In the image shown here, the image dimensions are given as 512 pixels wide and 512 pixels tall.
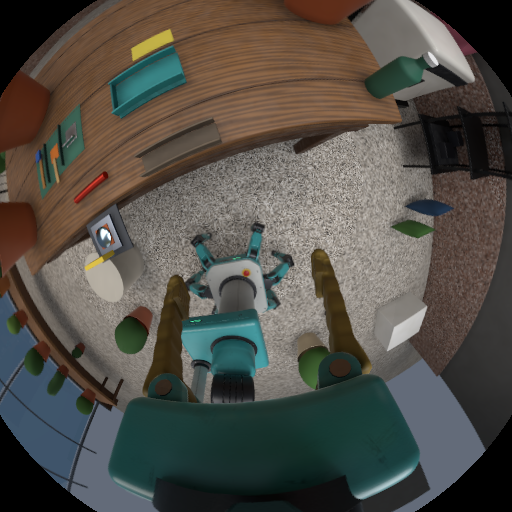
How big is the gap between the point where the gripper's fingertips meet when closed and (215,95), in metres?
0.38

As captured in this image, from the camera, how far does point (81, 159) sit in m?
0.28

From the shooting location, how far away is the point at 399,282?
1571 millimetres

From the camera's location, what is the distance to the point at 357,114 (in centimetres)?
29.4

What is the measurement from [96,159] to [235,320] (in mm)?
623

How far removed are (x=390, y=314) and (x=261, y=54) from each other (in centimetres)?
220.9

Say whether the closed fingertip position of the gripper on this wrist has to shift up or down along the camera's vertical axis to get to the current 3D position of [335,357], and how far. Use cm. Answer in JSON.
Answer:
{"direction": "down", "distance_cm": 2.3}

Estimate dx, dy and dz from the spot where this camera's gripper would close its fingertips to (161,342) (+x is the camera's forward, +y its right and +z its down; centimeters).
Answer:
(-8.5, -4.9, 3.2)

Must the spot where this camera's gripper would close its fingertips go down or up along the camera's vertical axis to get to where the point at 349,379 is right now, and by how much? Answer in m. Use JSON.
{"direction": "down", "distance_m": 0.023}

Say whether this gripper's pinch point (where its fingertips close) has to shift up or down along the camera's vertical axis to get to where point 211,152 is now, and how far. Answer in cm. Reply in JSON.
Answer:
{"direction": "up", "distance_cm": 24.5}

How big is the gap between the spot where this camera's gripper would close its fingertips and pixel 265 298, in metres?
0.86

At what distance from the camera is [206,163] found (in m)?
0.46

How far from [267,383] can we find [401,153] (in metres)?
3.05

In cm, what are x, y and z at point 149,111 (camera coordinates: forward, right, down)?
(26.8, -24.1, -32.7)

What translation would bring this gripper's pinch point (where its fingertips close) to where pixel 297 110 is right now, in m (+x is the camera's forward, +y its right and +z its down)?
(0.120, 0.097, -0.332)

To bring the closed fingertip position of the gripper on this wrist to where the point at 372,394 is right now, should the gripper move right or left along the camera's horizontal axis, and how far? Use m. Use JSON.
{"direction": "right", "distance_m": 0.044}

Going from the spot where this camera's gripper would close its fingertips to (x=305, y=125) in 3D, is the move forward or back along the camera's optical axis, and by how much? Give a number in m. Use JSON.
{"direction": "forward", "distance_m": 0.138}

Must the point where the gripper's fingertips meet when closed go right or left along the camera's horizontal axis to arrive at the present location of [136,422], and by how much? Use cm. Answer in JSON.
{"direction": "left", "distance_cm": 3.3}

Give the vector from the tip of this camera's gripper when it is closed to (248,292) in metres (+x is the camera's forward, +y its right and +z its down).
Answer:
(0.683, -0.028, 0.155)

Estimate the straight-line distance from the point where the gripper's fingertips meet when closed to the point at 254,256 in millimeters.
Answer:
759
